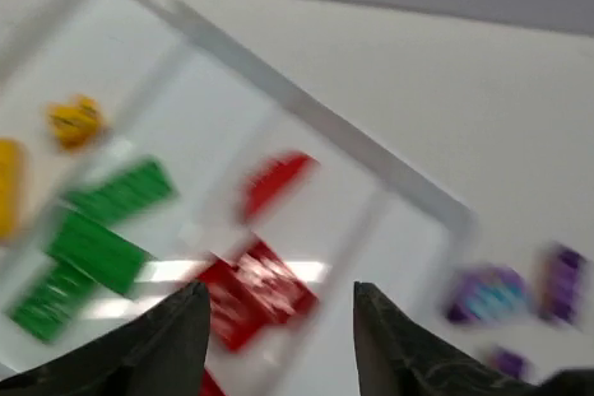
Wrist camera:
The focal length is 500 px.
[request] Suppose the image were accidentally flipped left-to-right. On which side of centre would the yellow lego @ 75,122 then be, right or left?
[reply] right
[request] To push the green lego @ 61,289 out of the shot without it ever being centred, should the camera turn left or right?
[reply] right
